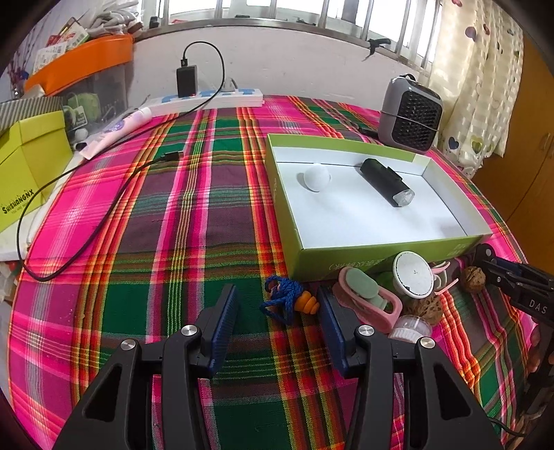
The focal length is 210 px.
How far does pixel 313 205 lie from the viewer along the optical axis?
186 mm

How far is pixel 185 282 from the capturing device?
0.128 meters

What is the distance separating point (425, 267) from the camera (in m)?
0.116

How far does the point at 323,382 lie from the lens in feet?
0.316

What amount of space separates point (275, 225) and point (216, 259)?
5.3 cm

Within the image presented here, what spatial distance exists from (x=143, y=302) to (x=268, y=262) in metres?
0.089

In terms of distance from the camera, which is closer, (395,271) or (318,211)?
(395,271)

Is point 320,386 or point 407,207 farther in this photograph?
point 407,207

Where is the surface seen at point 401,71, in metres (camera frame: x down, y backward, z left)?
(-0.547, -0.460, -0.414)

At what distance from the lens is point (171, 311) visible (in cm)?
11.4

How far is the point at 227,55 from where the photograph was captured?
0.391 metres

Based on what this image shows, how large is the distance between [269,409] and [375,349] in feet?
0.220

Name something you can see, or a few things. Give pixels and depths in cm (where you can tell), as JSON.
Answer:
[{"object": "torch", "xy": [386, 182], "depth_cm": 20.1}, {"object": "white ball", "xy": [317, 177], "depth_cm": 18.4}, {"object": "blue cord", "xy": [280, 301]}]

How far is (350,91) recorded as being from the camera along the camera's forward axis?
518mm

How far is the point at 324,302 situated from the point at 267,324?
3.9 centimetres

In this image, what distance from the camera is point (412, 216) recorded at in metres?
0.195

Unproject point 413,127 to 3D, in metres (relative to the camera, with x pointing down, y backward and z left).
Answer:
(-0.181, -0.269, -0.228)

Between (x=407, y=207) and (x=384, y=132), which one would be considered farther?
(x=384, y=132)
